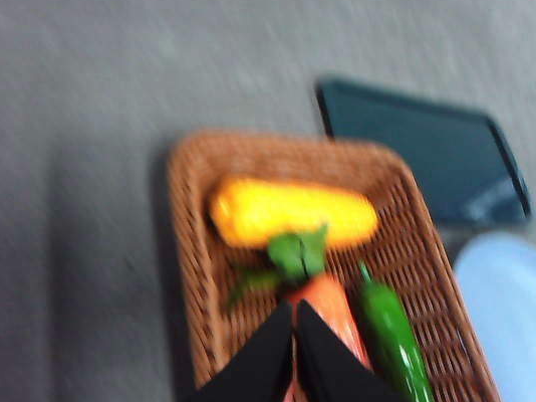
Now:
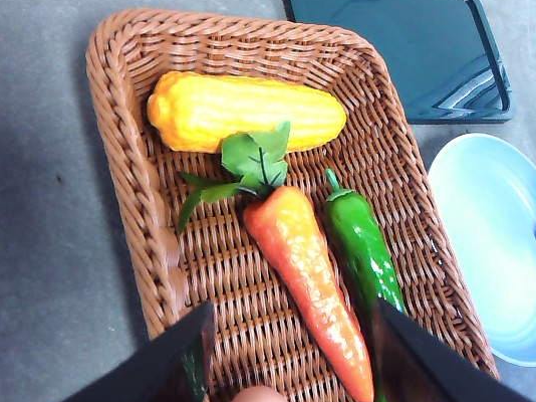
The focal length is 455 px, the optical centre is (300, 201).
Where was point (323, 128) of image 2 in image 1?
[357, 226]
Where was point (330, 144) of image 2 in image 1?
[363, 241]
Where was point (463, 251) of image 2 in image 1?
[492, 352]
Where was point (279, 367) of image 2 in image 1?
out of view
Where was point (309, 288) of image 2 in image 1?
hidden
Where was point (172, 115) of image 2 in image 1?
[230, 212]
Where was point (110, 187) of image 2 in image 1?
[170, 273]
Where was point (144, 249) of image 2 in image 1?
[200, 326]
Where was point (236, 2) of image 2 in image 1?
[283, 121]
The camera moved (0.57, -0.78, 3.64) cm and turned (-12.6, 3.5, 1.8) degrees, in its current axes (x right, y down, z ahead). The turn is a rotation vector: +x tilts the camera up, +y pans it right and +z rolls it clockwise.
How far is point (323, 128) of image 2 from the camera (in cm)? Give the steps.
In image 1: (357, 226)
Lens distortion: small
With the camera's turn undone = (357, 226) rotated by (12.6, -3.5, -1.8) degrees = (329, 124)
Parallax in x = 329 - 323 = 6 px, too small to triangulate
Depth ≈ 29.9 cm
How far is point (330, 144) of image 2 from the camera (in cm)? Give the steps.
In image 1: (363, 241)
Lens distortion: small
With the camera's turn undone = (363, 241) rotated by (12.6, -3.5, -1.8) degrees = (335, 139)
Parallax in x = 335 - 330 = 5 px, too small to triangulate
Depth ≈ 34.2 cm
